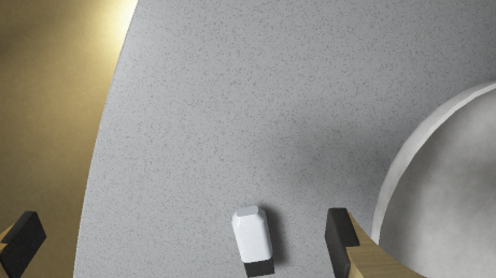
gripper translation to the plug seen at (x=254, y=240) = Right by 0.03m; down by 0.09m; forward by 0.10m
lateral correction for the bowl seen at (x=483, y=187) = Right by 0.22m
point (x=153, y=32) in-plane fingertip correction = Left by 0.03m; up by 0.05m
